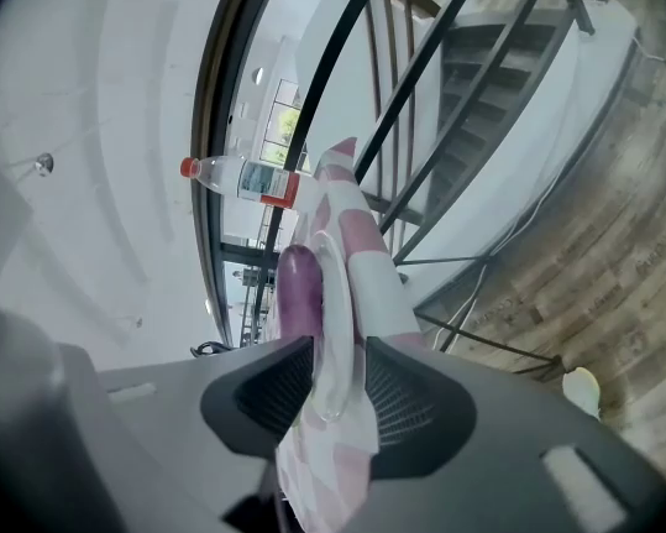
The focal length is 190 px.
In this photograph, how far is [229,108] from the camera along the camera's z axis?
11.73 inches

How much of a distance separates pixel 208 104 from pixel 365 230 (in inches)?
17.00

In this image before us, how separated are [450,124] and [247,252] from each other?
2.657 ft

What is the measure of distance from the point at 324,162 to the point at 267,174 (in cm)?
11.2

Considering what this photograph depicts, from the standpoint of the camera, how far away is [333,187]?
256 mm

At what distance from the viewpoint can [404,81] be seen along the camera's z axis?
0.296m

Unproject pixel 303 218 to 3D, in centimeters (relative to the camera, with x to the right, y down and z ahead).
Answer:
(-6.5, -10.4, 39.6)

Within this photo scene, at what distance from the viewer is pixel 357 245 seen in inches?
7.01

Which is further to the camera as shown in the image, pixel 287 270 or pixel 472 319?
pixel 472 319

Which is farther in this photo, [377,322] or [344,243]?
[344,243]

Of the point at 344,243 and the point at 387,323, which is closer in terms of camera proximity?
the point at 387,323

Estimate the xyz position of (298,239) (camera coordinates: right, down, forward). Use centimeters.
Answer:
(-7.9, -6.2, 42.2)

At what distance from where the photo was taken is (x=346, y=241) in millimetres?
187

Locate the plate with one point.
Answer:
[334, 346]

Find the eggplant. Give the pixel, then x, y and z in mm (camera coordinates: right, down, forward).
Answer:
[299, 289], at (-32, 23, 180)

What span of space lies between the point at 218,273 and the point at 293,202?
0.601 meters

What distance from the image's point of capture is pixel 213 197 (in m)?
0.454

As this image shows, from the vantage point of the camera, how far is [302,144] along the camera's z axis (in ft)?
1.290

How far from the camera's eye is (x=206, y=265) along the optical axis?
0.656 metres
